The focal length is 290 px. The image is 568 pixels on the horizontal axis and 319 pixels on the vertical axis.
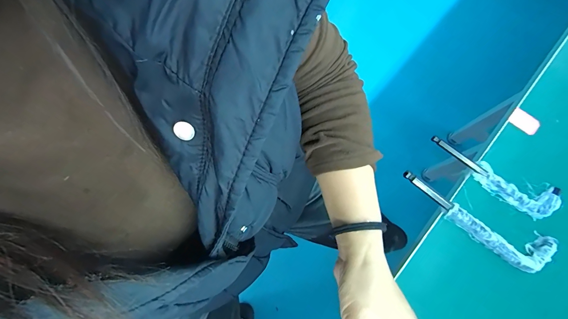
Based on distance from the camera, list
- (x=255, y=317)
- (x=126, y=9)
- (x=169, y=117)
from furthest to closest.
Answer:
(x=255, y=317) > (x=169, y=117) > (x=126, y=9)

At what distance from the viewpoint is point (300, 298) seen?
977mm

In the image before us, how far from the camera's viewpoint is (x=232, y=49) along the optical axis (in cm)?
11.3

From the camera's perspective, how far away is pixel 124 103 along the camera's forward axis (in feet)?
0.490

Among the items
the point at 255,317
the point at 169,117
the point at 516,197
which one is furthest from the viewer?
the point at 255,317

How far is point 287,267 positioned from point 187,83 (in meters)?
1.021

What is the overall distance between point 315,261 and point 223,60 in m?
1.012

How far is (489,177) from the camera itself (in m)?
0.353

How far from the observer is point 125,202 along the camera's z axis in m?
0.179

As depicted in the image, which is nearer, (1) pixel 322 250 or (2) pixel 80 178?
(2) pixel 80 178

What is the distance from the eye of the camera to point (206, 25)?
0.371 ft

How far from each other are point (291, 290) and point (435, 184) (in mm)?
648

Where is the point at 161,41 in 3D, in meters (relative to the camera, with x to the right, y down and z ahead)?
(-0.049, -0.047, 0.116)

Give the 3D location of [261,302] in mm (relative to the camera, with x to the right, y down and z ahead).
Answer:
(-78, 490, 988)

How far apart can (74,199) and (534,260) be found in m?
0.443

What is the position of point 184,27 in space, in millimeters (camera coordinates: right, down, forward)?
(-39, -52, 114)

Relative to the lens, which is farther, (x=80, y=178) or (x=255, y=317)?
(x=255, y=317)

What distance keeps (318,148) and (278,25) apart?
7.97 inches

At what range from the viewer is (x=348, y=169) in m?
0.287

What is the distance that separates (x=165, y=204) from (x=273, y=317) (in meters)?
0.899

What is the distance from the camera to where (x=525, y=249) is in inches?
13.36

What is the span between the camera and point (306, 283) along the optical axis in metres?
1.004

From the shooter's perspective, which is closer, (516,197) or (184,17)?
(184,17)
